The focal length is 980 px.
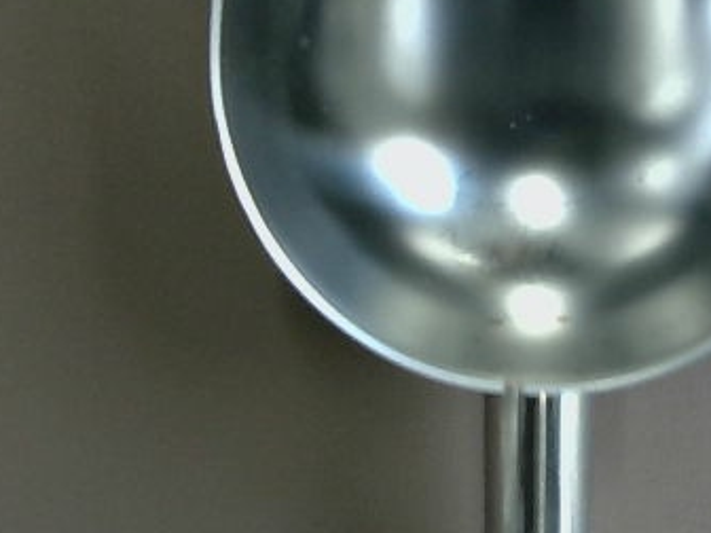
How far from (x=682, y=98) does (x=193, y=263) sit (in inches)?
3.87

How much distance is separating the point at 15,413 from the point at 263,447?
0.163ft

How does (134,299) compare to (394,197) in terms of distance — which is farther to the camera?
(134,299)

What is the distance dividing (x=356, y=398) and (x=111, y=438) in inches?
1.96

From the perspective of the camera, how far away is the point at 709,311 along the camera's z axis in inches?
6.73

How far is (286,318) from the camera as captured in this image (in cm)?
19.8

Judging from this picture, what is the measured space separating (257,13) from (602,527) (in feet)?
0.400

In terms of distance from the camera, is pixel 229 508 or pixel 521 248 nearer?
pixel 521 248

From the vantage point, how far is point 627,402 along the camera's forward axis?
194mm

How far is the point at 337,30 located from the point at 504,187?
0.039 metres

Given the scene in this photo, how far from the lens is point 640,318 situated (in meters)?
0.170

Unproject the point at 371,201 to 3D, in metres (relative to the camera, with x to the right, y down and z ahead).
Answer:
(0.003, -0.011, 0.168)

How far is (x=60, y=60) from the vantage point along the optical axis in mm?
191

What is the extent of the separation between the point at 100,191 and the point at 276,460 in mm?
64

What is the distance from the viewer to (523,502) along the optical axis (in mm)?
192

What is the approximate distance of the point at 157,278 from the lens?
19.8 cm

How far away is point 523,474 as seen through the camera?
0.191 m

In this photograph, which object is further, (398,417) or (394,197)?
(398,417)

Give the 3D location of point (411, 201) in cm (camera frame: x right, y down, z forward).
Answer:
(1.0, -1.1, 16.7)

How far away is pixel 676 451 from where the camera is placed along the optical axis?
196mm

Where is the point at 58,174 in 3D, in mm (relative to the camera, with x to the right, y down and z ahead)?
(-57, -18, 196)
